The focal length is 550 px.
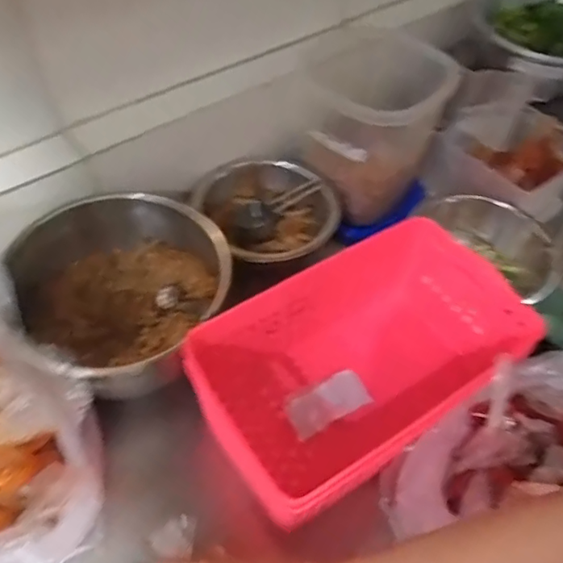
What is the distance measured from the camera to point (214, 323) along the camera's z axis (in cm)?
47.9

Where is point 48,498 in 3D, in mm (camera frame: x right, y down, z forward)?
(-176, 164, 414)

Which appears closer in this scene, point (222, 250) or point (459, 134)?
point (222, 250)

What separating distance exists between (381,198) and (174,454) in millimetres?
392

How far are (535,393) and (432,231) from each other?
17.5 cm

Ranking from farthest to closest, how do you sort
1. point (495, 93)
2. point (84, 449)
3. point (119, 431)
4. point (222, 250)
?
point (495, 93) > point (119, 431) > point (222, 250) > point (84, 449)

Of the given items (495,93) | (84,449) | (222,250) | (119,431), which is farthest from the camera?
(495,93)

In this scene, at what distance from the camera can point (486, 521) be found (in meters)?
0.33

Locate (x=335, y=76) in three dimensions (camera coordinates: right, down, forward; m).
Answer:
(0.075, -0.287, 0.762)

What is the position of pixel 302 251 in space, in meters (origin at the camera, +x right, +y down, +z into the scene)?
(0.025, -0.035, 0.627)

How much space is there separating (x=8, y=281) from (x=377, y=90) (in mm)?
537

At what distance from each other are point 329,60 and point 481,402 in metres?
0.50

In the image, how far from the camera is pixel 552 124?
0.72 meters

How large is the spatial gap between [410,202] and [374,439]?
0.41m

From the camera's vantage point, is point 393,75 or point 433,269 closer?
point 433,269

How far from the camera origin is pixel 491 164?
2.352 feet

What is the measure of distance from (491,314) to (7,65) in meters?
0.52

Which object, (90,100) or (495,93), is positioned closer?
(90,100)

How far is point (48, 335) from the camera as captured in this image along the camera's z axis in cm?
54.2

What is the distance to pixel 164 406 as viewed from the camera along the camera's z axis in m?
0.61

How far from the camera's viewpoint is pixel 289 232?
0.68 metres

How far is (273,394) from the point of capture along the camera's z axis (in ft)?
1.80

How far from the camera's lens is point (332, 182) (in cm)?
69.2
